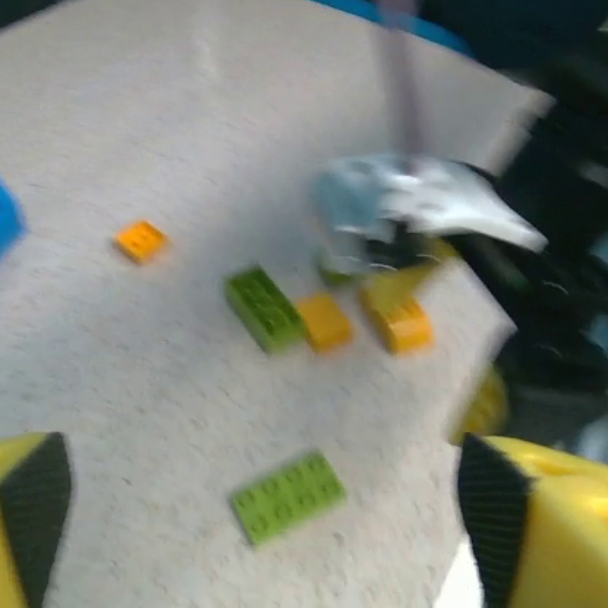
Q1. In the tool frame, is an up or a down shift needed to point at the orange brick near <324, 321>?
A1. For pointing at the orange brick near <324, 321>, the required vertical shift in the gripper frame is down.

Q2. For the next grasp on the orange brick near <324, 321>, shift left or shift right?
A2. Aligning the TCP with the orange brick near <324, 321> requires a shift to the right.

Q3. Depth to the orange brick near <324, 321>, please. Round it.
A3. The orange brick near <324, 321> is at a depth of 16 inches.

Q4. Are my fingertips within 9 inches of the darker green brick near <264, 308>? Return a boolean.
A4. false

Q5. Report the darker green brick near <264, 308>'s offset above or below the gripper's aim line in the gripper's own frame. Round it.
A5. For the arm to point straight at the darker green brick near <264, 308>, its up/down shift in the tool frame is 6 inches down.

